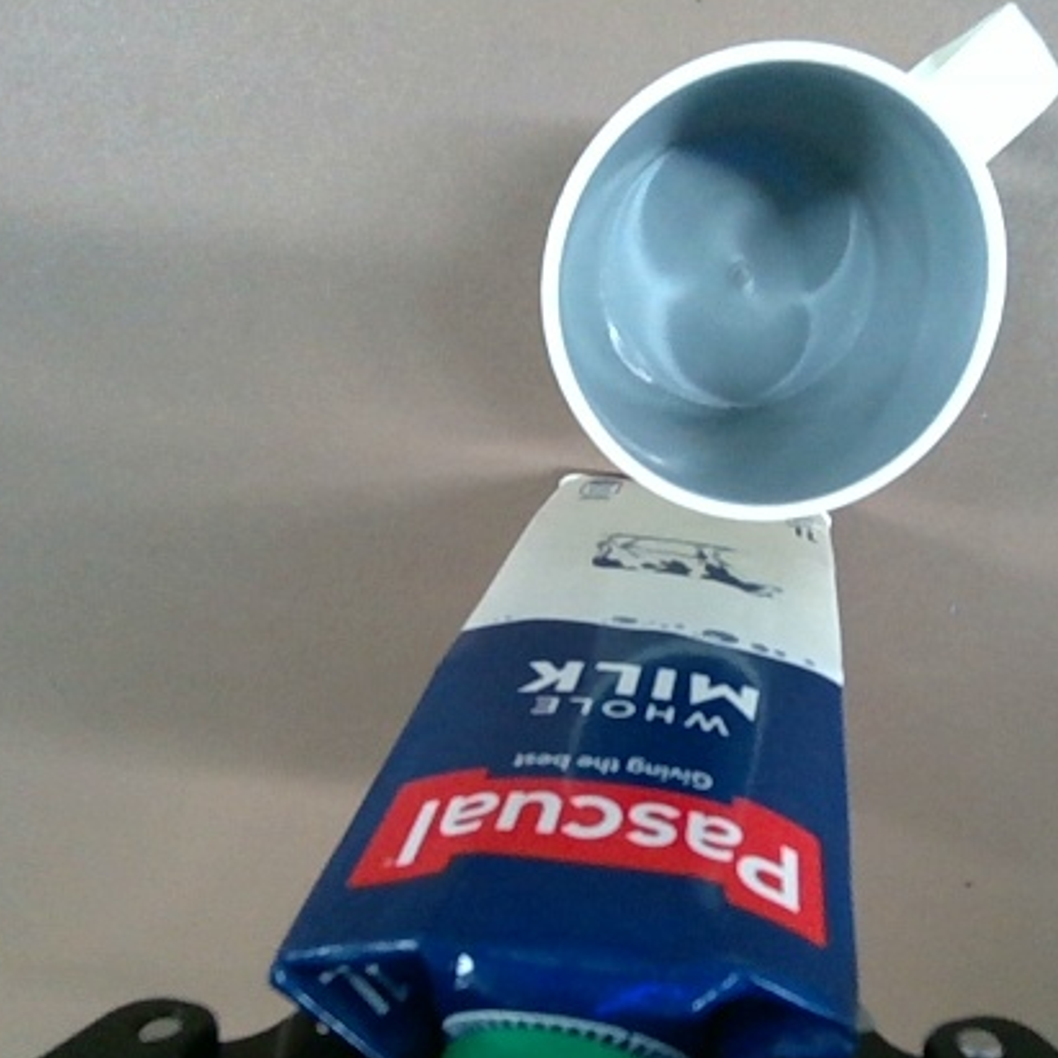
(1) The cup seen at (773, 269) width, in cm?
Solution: Just about 8 cm.
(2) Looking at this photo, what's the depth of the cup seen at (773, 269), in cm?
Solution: About 26 cm from the camera.
